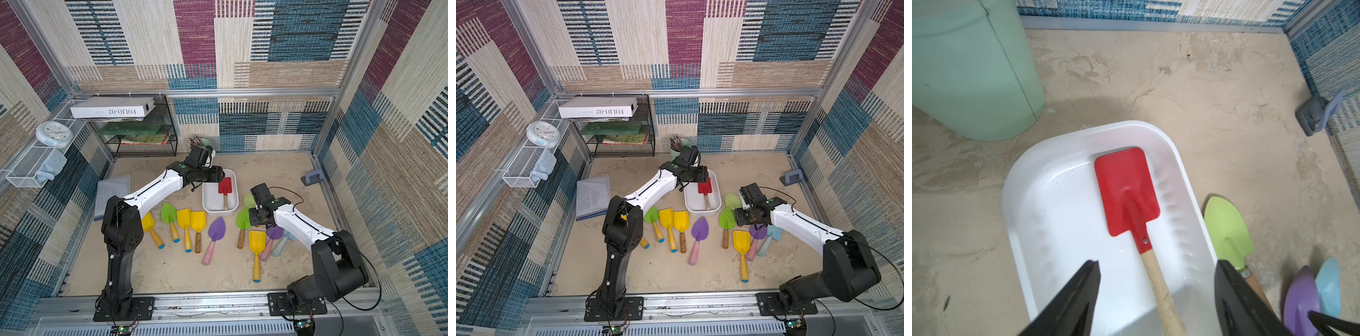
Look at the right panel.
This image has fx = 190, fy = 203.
Prompt: How much further along its pointing direction must the tool tip go to reach the level of the box @ (1044, 221)?
Options: 2.7 cm | 9.1 cm | 1.4 cm | 4.9 cm
Response: 9.1 cm

Prompt: How far to the side of the end effector does the box @ (1044, 221) lie?
Options: right 12.2 cm | left 12.2 cm
Response: left 12.2 cm

